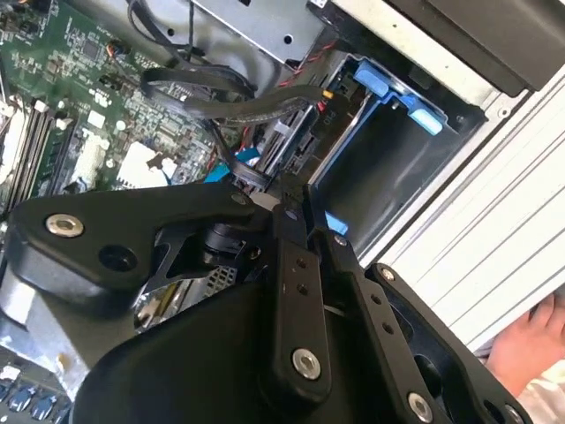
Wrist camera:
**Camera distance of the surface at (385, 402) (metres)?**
0.066

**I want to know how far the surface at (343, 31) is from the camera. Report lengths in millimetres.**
162

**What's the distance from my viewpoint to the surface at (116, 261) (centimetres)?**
7.3

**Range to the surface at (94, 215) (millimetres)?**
76

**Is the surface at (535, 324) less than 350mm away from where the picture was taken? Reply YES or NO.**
NO.

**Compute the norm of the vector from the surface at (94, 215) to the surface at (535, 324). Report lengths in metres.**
0.667

